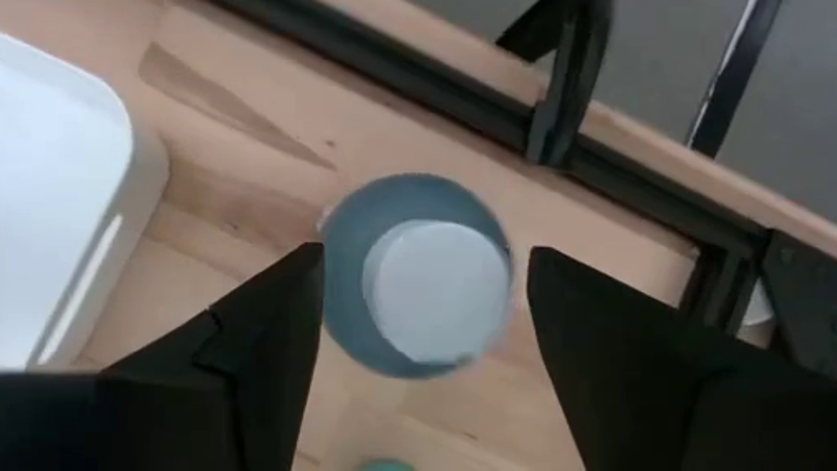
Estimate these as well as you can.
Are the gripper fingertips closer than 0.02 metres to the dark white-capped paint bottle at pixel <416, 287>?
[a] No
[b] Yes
[b] Yes

